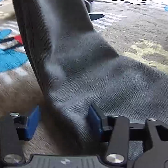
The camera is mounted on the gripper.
Kindly provide the distance between the long grey knitted scarf at pixel (66, 40) and the spot at (43, 144).
A. 29 cm
B. 7 cm
C. 11 cm
D. 18 cm
C. 11 cm
Kindly provide the distance between the spot at (60, 104) and the spot at (42, 4).
A. 9 cm
B. 20 cm
A. 9 cm
Kindly provide the distance between the spot at (42, 101) and the spot at (165, 114).
A. 3 cm
B. 7 cm
C. 12 cm
D. 24 cm
C. 12 cm
Kindly provide the distance between the spot at (116, 145) and the spot at (160, 50).
A. 24 cm
B. 14 cm
A. 24 cm
From the camera's viewpoint, is the long grey knitted scarf at pixel (66, 40) closer in than the spot at (42, 4)?
A. Yes
B. No
B. No
between the spot at (42, 101) and the spot at (116, 145) which is further from camera
A. the spot at (116, 145)
B. the spot at (42, 101)
B. the spot at (42, 101)
The spot at (60, 104): more than 20 cm from the lens or not?
A. Yes
B. No
B. No
